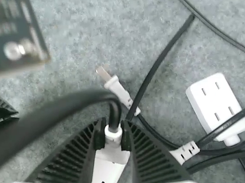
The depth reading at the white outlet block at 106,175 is 16 centimeters.
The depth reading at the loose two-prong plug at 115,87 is 17 centimeters.
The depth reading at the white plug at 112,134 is 12 centimeters.
